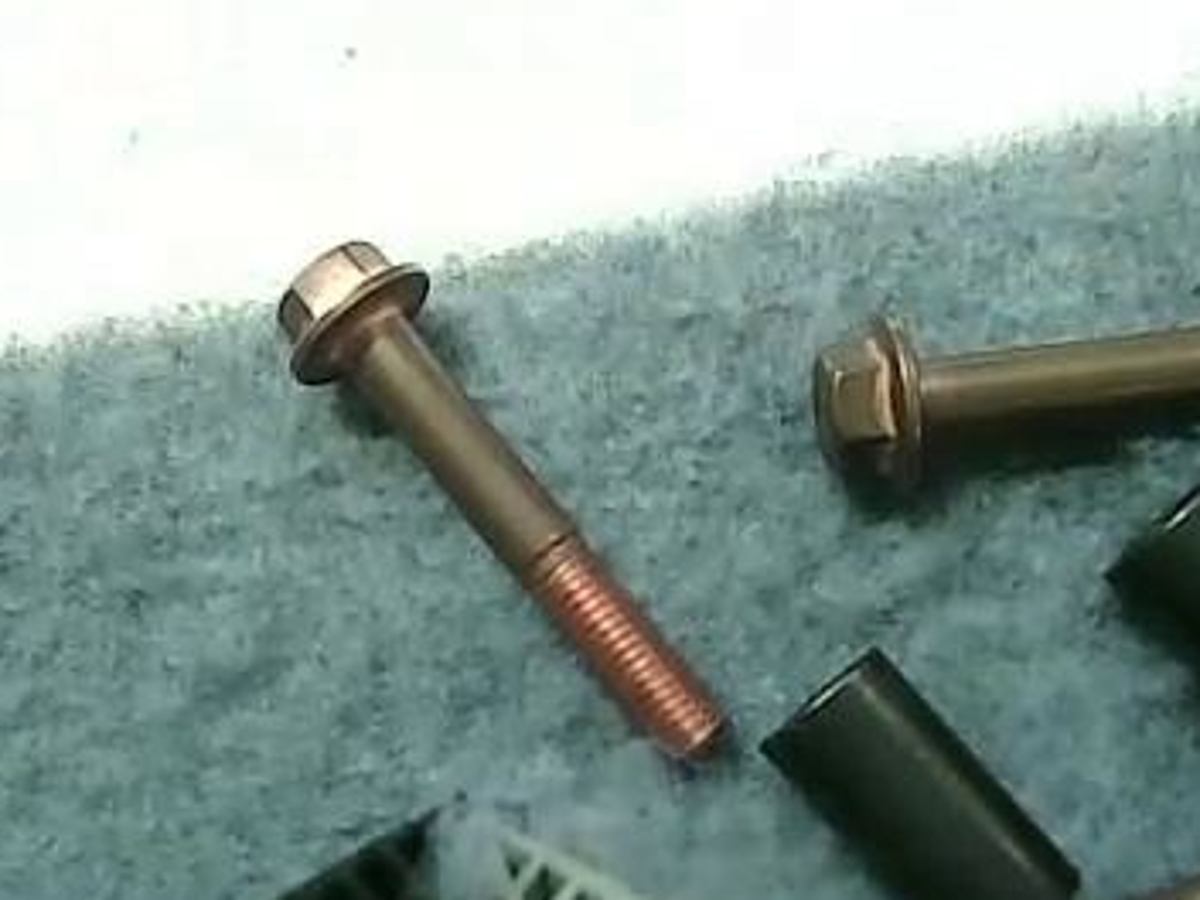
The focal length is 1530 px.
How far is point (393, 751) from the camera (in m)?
0.192
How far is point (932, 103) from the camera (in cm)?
19.3
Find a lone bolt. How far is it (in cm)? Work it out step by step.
Location: (506, 499)
Endpoints: (307, 270), (708, 683)
Apparent span = √((708 − 307)² + (683 − 270)²) = 576 px
Real span ≈ 7.0 cm
Distance = focal length × real span / apparent span = 1530 × 7.0 / 576 = 18.6 cm
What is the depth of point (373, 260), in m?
0.188
